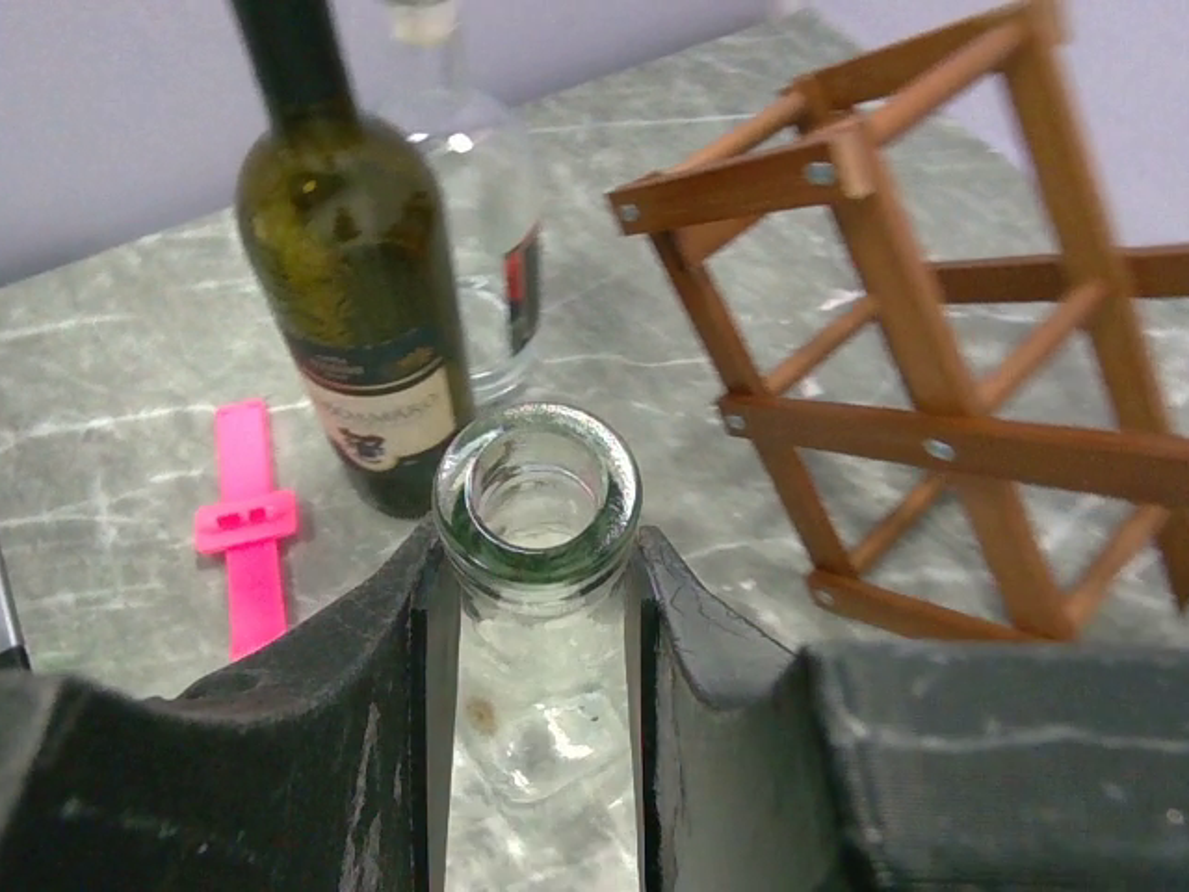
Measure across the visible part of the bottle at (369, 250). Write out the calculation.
Real size ≈ 6.9 cm
Edges: (255, 271), (446, 236)
Size in the image = sqrt((446 - 255)^2 + (271 - 236)^2) = 194 px
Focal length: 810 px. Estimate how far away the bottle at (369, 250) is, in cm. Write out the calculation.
Depth = focal length * real size / size in the image = 810 * 6.9 / 194 = 28.8 cm
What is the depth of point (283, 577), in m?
0.410
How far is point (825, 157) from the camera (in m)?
0.246
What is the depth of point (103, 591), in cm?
40.3
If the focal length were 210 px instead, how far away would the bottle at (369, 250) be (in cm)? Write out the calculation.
Depth = focal length * real size / size in the image = 210 * 6.9 / 194 = 7.5 cm
